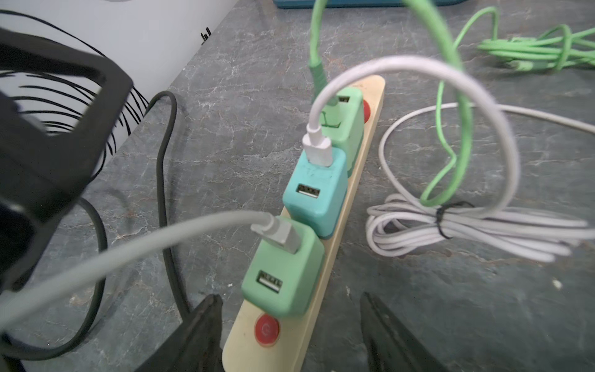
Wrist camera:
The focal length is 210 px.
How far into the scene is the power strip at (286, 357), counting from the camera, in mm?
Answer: approx. 122 millimetres
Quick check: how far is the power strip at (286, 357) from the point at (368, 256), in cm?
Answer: approx. 8 centimetres
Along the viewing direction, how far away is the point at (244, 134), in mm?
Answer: approx. 253 millimetres
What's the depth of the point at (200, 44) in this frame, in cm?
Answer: approx. 45 centimetres
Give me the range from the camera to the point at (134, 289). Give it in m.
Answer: approx. 0.20 metres
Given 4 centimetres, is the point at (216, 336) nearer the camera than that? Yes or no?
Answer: no
